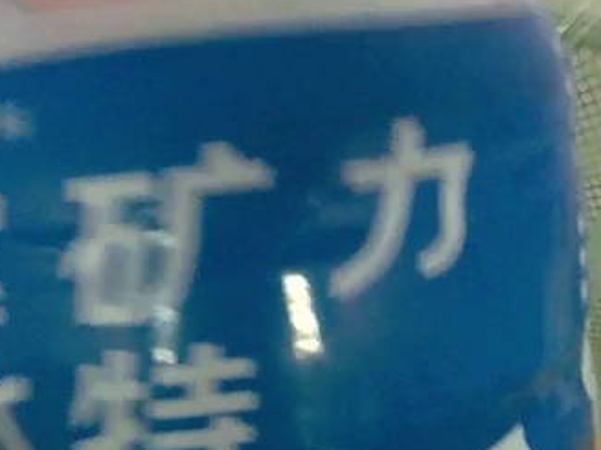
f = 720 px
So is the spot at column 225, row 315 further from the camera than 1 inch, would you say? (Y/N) Y.
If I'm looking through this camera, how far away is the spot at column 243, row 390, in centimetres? It's 6 centimetres away.
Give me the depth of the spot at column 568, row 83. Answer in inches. Depth: 7 inches.
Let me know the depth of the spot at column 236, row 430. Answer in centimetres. The camera is 6 centimetres from the spot at column 236, row 430.
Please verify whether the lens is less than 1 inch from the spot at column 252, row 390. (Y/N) N.
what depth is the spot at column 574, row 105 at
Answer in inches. 7 inches, roughly.
